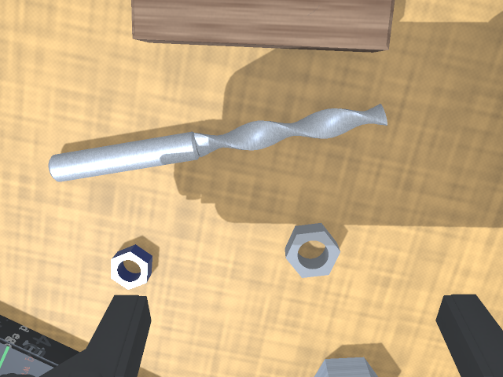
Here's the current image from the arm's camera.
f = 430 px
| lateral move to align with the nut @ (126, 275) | Left: 6 cm. |
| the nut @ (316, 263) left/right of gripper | Right. |
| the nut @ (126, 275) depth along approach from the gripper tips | 3 cm. |
